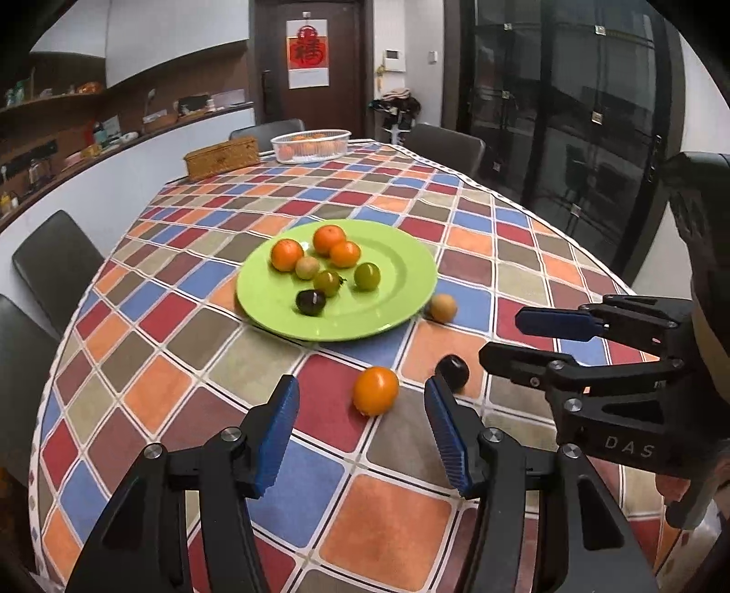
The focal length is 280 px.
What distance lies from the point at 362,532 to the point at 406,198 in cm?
50.1

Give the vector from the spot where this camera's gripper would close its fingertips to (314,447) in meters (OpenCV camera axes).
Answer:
(-0.032, 0.058, 0.042)

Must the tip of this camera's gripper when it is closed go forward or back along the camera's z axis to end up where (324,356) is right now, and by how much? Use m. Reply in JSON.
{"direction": "forward", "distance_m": 0.099}

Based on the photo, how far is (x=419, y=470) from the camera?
0.159 meters

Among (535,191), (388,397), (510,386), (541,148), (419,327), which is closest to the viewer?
(388,397)

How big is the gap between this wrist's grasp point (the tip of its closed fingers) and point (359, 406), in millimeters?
57

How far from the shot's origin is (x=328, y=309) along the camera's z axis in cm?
26.4

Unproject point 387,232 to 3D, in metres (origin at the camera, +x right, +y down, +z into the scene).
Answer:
(0.033, -0.099, 0.349)

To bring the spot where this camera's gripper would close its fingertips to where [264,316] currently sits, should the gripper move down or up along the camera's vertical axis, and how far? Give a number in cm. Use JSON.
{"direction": "up", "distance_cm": 2.9}

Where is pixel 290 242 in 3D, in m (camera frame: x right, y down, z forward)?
(-0.079, -0.075, 0.298)

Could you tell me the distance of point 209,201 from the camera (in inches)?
21.16

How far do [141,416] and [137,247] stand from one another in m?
0.403

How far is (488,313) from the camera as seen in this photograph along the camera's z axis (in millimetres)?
264

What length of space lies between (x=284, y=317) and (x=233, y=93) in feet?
6.711

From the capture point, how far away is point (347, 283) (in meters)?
0.294

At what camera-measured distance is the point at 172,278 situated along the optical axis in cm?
32.1

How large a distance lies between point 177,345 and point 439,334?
0.838 ft

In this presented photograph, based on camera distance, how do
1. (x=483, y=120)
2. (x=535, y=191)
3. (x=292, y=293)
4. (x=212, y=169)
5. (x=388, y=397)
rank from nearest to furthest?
(x=388, y=397) → (x=292, y=293) → (x=212, y=169) → (x=535, y=191) → (x=483, y=120)

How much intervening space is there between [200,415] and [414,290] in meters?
0.220

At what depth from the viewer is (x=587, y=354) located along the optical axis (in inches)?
8.62

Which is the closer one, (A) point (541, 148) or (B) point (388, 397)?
(B) point (388, 397)

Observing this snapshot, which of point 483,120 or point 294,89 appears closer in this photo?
point 483,120

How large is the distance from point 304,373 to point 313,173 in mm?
577

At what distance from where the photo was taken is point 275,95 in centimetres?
164.4

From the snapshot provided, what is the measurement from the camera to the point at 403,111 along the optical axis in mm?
1668

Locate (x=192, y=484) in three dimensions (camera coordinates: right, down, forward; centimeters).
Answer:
(-5.2, 5.3, 6.2)
